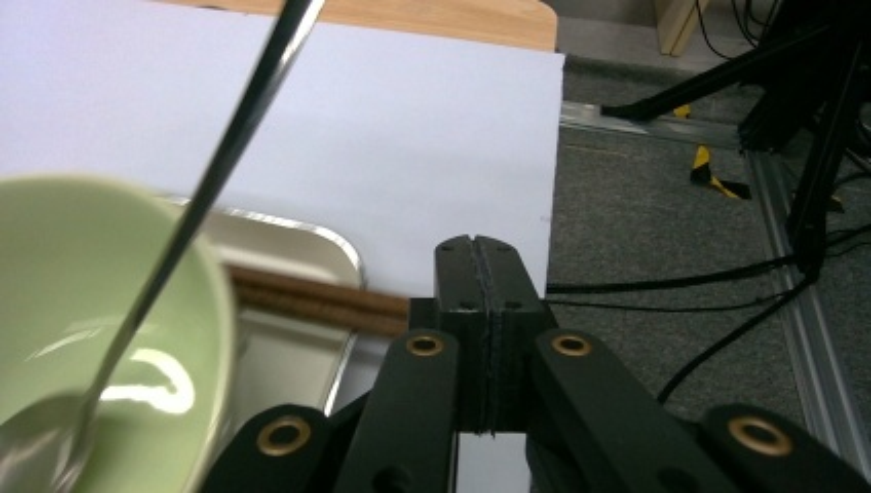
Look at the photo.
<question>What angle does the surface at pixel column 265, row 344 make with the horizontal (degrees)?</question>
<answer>2 deg</answer>
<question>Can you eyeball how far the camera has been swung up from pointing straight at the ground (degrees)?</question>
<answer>33 deg</answer>
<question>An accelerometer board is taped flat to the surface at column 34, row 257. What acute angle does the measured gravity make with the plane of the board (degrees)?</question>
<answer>20 deg</answer>
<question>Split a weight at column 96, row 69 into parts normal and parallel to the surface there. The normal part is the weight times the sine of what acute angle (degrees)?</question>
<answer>90 deg</answer>
